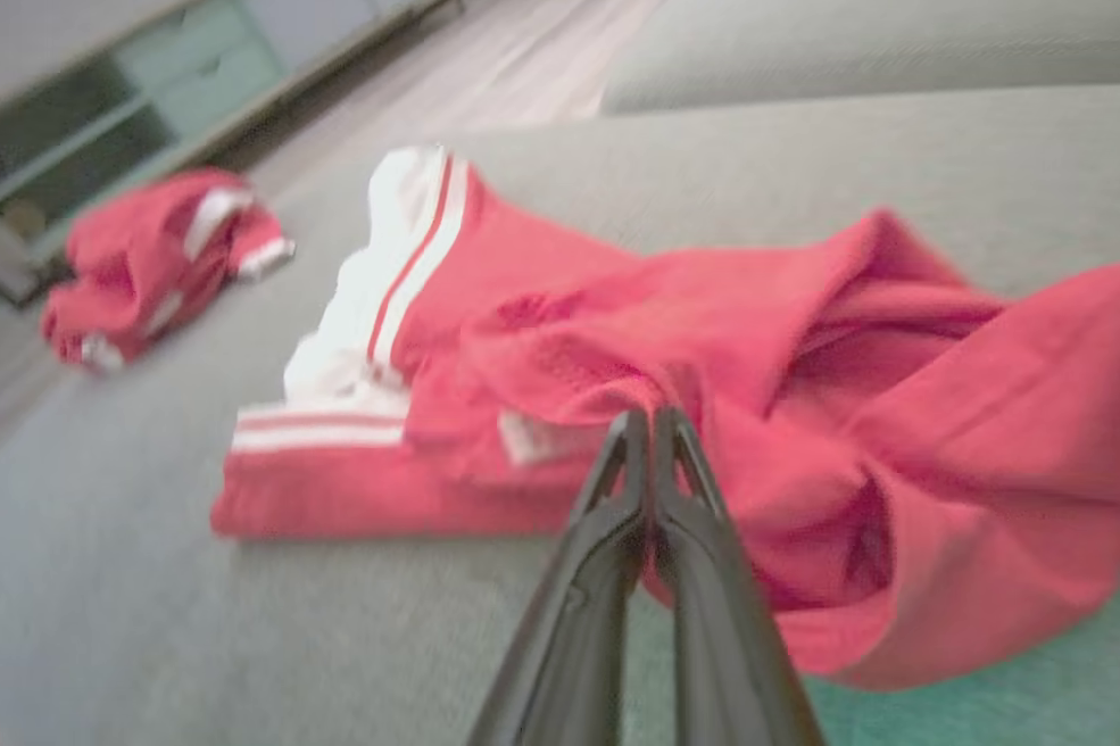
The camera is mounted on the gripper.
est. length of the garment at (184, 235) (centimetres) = 16.1
